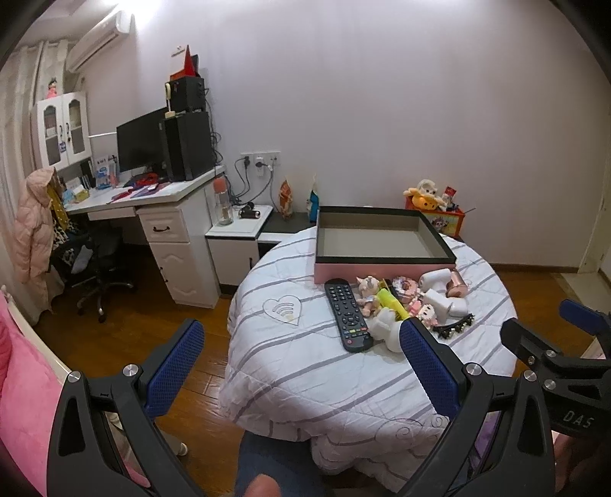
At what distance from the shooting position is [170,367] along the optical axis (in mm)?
73

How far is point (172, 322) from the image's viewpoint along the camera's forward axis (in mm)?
1249

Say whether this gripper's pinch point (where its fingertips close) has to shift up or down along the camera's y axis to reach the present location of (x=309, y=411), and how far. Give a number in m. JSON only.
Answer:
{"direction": "down", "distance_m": 0.165}

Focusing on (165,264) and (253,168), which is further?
(253,168)

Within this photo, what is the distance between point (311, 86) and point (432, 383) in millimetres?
1412

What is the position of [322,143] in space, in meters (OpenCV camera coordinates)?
(0.128, -0.627, 1.264)

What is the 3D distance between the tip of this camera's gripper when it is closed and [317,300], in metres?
0.28

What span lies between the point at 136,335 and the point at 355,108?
1874mm

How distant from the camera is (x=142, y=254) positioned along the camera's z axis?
188.6 cm

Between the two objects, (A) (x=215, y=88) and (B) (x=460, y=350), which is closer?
(B) (x=460, y=350)

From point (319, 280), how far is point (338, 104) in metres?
1.13

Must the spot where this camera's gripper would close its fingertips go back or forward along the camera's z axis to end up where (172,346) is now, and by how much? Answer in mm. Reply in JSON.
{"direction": "back", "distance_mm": 51}

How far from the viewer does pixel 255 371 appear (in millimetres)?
304

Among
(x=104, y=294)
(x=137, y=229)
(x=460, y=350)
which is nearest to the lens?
(x=460, y=350)

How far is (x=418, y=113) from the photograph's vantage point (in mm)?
1069

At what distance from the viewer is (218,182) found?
115.6cm

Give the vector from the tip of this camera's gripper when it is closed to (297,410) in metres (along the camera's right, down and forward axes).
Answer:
(-0.003, 0.169, 0.123)

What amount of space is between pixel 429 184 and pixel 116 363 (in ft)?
6.65

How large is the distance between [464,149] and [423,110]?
1.204 feet

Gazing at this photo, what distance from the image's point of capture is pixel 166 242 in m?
1.09

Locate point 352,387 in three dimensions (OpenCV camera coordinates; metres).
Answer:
(0.067, 0.172, 0.259)

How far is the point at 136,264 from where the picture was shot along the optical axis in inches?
68.60

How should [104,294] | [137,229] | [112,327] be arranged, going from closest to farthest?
1. [112,327]
2. [104,294]
3. [137,229]

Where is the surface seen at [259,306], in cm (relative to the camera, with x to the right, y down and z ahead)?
(-6.8, 9.3, 39.0)

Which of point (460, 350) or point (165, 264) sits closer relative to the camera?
point (460, 350)

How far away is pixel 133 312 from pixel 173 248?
67.5 cm

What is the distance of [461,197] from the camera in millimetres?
1270
